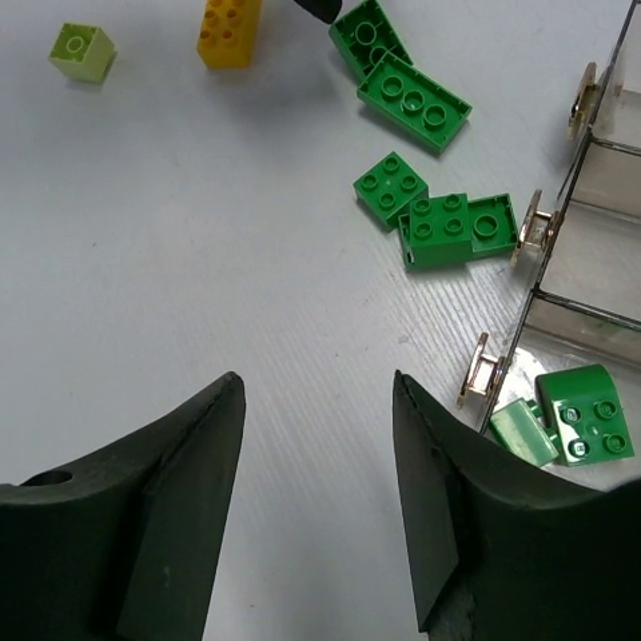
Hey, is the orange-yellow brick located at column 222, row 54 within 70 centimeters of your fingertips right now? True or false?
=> True.
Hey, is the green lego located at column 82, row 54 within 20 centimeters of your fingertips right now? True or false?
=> False.
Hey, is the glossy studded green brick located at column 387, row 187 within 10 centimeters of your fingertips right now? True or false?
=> False.
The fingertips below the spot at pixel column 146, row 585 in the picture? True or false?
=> False.
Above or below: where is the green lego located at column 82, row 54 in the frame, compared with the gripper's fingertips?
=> Above.
